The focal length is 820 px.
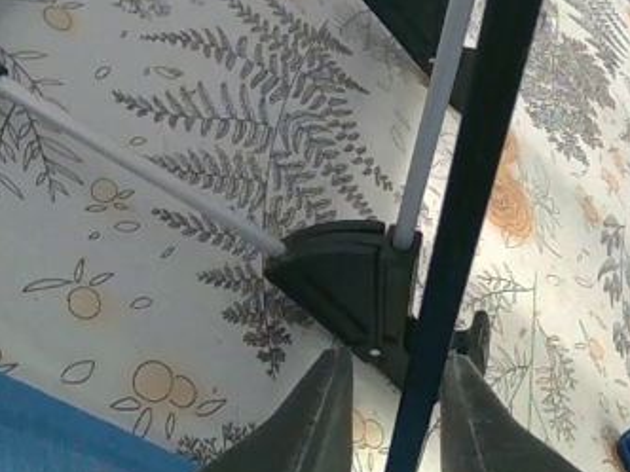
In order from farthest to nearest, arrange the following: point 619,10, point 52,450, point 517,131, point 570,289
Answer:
point 619,10 → point 517,131 → point 570,289 → point 52,450

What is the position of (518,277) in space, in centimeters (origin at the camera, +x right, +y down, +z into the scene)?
(8.6, 1.8, 33.5)

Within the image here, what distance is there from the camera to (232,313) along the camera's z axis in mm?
229

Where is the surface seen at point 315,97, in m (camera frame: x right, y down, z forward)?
(0.001, -0.051, 0.309)

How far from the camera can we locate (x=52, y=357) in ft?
0.62

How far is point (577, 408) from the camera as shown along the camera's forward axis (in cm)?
31.0

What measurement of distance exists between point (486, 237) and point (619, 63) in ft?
1.00

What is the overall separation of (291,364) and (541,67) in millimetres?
305

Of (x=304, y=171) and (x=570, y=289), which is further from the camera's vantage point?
(x=570, y=289)

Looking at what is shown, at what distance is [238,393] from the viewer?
0.22 m

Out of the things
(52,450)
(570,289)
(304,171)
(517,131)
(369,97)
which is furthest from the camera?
(517,131)

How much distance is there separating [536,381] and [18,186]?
0.19 meters

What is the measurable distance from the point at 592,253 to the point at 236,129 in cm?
20.5

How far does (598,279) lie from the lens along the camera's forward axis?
37.8 centimetres

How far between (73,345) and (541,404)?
0.18 metres

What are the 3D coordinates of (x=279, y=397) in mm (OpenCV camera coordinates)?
(-9, 44, 223)

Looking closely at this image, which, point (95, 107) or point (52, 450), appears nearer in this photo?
point (52, 450)

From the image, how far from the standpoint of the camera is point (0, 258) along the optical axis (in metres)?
0.20

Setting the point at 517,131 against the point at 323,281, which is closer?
the point at 323,281

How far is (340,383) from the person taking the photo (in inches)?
5.10

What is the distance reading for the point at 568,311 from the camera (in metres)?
0.34

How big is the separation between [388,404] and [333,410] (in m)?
0.13

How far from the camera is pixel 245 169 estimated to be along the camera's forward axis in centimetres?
26.3
